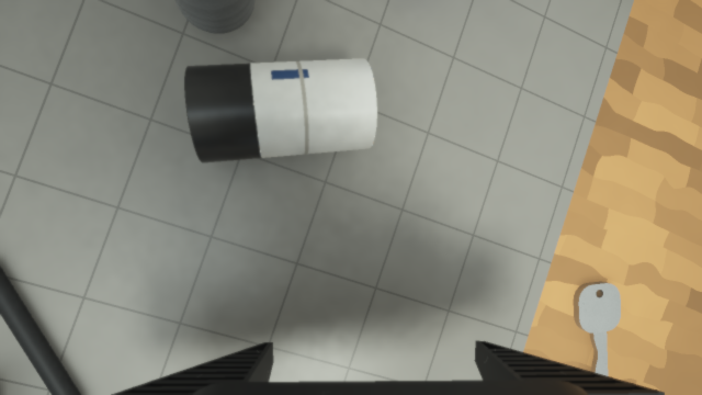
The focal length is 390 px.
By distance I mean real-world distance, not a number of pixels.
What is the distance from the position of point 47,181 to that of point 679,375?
11.78 inches

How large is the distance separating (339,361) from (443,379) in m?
0.05

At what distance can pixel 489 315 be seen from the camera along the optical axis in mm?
177

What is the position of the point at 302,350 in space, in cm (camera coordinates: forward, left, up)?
(16.1, 2.0, -6.3)

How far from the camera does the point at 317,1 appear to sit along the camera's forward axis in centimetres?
15.9

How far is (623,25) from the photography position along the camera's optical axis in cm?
18.8

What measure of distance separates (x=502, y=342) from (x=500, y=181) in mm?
74

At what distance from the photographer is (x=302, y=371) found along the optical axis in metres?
0.16

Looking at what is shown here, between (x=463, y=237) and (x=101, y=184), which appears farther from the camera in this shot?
(x=463, y=237)

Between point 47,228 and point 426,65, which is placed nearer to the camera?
point 47,228

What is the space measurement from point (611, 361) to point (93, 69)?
26.0cm

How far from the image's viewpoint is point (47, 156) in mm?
141

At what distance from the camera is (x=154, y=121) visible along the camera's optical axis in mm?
148

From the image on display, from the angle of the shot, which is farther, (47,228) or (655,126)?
(655,126)

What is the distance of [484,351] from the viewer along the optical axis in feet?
0.45

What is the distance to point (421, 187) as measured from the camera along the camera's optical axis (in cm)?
16.9

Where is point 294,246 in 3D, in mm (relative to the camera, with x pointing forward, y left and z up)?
(159, 23, -20)
